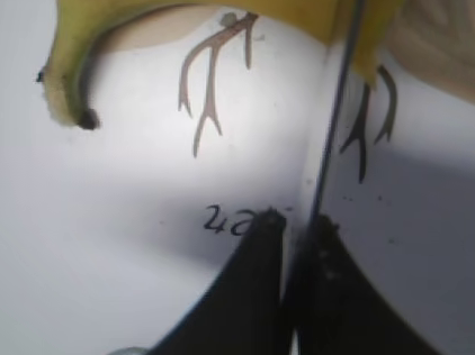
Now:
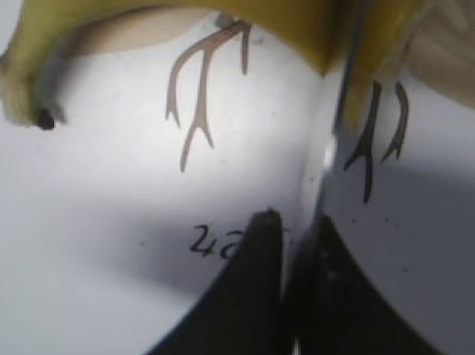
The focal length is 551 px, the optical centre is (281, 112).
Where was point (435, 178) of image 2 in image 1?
[422, 158]
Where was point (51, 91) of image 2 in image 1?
[82, 89]
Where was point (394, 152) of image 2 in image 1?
[385, 135]
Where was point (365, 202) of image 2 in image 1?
[360, 182]
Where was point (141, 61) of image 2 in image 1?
[156, 58]
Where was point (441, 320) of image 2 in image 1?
[431, 287]
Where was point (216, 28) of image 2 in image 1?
[221, 27]
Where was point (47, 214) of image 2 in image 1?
[75, 197]
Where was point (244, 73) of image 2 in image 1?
[248, 67]
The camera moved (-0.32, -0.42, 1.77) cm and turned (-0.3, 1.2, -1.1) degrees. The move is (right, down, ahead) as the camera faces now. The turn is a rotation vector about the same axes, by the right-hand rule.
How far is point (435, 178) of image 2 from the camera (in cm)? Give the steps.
Same point in image 1: (422, 158)
Lens distortion: small
Without the rotation = (422, 158) rotated by (0.3, -1.2, 1.1) degrees = (409, 157)
Parallax in x = 409 - 435 = -26 px
Pixels from centre = 409 - 281 = 128 px
Depth = (focal length · move right - pixels from centre · move ahead) / parallax = (551 · (-0.32) - 128 · 1.77) / (-26) = (-176.32 - 226.56) / (-26) = -402.88 / (-26) = 15.5 cm
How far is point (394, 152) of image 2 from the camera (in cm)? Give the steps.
Same point in image 1: (385, 135)
Lens distortion: small
Without the rotation = (385, 135) rotated by (0.3, -1.2, 1.1) degrees = (373, 134)
Parallax in x = 373 - 394 = -21 px
Pixels from centre = 373 - 281 = 92 px
Depth = (focal length · move right - pixels from centre · move ahead) / parallax = (551 · (-0.32) - 92 · 1.77) / (-21) = (-176.32 - 162.84) / (-21) = -339.16 / (-21) = 16.2 cm
